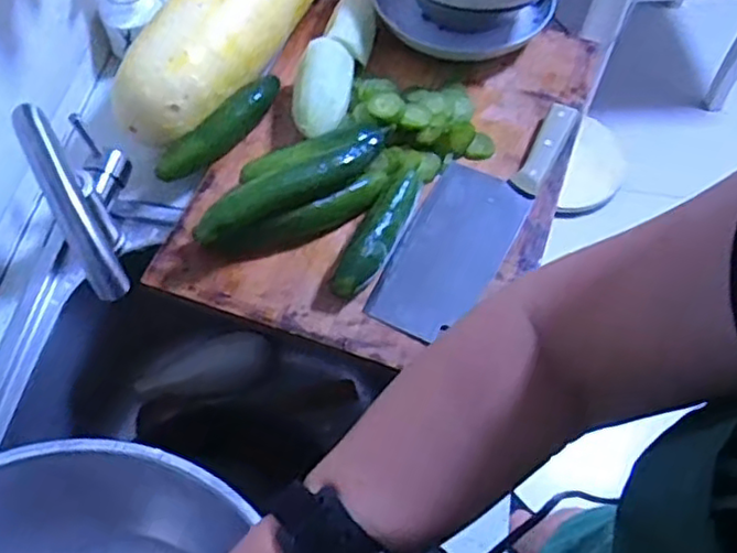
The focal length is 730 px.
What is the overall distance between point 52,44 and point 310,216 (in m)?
0.304

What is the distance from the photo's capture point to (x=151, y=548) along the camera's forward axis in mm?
571

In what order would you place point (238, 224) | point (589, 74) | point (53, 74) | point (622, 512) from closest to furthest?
point (622, 512)
point (238, 224)
point (53, 74)
point (589, 74)

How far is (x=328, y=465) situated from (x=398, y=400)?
4.8 centimetres

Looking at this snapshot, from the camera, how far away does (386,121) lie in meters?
0.692

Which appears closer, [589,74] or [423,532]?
[423,532]

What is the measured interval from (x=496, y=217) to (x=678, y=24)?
1148mm

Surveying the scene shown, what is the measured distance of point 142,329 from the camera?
77.8cm

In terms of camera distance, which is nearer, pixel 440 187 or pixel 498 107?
pixel 440 187

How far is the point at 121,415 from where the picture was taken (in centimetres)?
79.6

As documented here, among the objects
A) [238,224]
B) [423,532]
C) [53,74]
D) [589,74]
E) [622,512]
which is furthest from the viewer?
[589,74]

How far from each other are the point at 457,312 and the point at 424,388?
0.870 feet

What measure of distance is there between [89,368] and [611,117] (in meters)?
1.398

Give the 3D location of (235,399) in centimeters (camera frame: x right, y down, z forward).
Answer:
(-14.8, 13.6, 80.6)

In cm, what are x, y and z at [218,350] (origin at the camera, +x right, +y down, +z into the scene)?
(-16.5, 8.2, 80.0)

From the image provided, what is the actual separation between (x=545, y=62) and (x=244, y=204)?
375mm

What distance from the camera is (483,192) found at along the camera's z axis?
67.2 cm

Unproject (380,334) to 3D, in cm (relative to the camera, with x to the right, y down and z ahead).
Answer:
(1.0, 4.8, 61.0)

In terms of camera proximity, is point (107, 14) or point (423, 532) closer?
point (423, 532)

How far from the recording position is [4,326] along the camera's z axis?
0.645 metres

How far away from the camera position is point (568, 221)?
1.644m

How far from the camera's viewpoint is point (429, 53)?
764 mm

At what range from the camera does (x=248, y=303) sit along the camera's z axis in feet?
2.037
